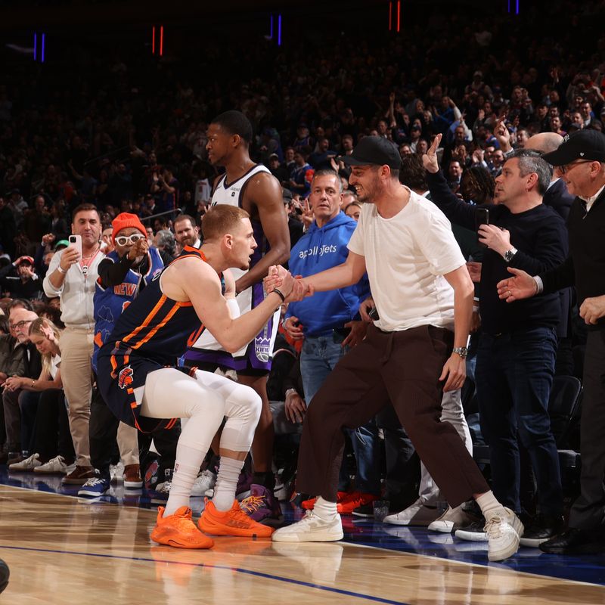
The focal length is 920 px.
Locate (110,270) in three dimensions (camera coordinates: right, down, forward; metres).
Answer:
(-1.32, -0.22, 6.27)

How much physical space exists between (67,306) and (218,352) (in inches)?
84.8

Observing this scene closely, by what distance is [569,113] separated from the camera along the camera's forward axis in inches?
438

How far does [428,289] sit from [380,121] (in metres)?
9.44

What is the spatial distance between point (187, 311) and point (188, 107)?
1594 centimetres

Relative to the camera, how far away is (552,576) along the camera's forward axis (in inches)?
142

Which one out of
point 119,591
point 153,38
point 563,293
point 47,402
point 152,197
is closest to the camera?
point 119,591

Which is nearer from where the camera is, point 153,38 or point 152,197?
point 152,197

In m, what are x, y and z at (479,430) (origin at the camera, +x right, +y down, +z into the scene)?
(1.12, 0.81, 5.83)

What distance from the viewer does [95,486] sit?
6.07 metres

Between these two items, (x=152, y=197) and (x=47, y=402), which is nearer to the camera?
(x=47, y=402)

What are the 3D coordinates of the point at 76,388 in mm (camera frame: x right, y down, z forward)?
(-1685, 638, 6824)

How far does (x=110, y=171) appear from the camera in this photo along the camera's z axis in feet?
57.8

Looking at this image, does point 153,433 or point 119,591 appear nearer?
point 119,591

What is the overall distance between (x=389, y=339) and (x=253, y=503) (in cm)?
116

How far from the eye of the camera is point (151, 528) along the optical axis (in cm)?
452

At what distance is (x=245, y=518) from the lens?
449cm

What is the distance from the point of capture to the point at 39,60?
2533cm

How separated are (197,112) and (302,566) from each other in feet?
51.9

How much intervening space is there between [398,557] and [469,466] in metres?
0.50

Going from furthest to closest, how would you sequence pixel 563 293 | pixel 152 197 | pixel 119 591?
pixel 152 197
pixel 563 293
pixel 119 591

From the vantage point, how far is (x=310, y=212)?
672 cm

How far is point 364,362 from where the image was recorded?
4293 mm
